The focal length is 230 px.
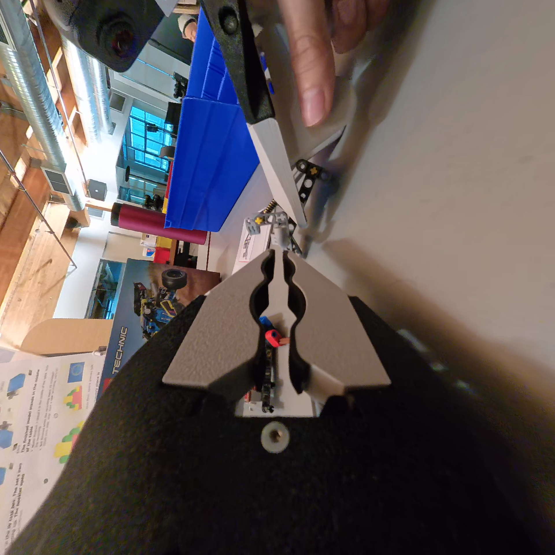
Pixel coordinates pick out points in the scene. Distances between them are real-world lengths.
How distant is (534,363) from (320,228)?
12.6cm

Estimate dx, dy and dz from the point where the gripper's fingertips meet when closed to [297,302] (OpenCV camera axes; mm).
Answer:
(9, 26, -51)

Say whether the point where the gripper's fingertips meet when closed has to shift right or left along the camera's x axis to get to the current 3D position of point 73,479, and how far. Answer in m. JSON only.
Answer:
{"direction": "left", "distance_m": 0.041}

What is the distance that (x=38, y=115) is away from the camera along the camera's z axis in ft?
11.029

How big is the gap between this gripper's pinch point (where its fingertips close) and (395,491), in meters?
0.124

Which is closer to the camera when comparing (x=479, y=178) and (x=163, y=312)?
(x=479, y=178)

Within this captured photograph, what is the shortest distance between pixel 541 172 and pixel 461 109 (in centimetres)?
4.4

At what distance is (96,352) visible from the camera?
39.8cm

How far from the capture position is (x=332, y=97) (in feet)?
0.387

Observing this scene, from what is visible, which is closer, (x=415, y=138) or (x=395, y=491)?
(x=395, y=491)

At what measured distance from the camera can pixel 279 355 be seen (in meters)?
0.192

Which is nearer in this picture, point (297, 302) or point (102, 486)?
point (102, 486)

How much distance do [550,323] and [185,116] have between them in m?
0.304

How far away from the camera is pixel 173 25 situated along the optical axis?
3397mm

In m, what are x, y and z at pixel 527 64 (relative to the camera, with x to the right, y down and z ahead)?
(0.083, -0.071, 0.078)

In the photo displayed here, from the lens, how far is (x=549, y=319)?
65 mm

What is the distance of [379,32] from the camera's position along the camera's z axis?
144mm

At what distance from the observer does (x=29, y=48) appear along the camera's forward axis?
9.020ft

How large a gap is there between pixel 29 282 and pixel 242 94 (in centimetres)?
674.4

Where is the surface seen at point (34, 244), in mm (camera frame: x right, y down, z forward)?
(-4991, -668, 4783)

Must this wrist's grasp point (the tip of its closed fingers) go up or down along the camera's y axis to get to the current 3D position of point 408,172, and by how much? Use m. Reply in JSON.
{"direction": "up", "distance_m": 0.036}

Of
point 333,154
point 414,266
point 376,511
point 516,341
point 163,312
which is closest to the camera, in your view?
point 376,511

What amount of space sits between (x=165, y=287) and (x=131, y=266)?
57 mm

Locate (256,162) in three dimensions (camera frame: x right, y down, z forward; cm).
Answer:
(-2.8, -15.6, 31.6)

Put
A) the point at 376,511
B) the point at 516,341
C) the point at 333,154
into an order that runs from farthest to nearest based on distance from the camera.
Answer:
the point at 333,154, the point at 516,341, the point at 376,511

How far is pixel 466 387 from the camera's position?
0.079 metres

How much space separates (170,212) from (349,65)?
0.342 metres
